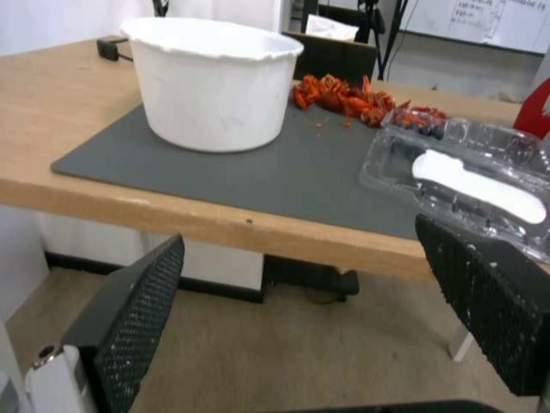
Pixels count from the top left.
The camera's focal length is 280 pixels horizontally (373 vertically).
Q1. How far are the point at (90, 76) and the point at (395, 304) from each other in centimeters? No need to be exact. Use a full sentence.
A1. The segment joining the point at (90, 76) and the point at (395, 304) has a length of 131cm.

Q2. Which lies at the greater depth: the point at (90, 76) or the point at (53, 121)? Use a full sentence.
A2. Measured from the camera, the farther of the point at (90, 76) and the point at (53, 121) is the point at (90, 76).

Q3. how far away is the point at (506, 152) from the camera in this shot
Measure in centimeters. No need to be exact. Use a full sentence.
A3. The distance from the camera to the point at (506, 152) is 39cm.

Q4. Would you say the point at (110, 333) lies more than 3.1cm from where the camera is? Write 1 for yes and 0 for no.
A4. 1

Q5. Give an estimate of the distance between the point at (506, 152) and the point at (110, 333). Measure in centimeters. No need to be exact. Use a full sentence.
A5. The point at (506, 152) and the point at (110, 333) sit about 49cm from each other.

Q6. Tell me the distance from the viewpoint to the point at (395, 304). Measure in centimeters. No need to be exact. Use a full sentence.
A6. The point at (395, 304) lies at roughly 130cm from the camera.

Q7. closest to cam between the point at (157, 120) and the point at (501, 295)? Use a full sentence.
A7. Of the point at (157, 120) and the point at (501, 295), the shallower in depth is the point at (501, 295).

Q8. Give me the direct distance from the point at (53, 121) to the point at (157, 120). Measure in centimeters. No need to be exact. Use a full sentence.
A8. The distance separating the point at (53, 121) and the point at (157, 120) is roughly 15cm.

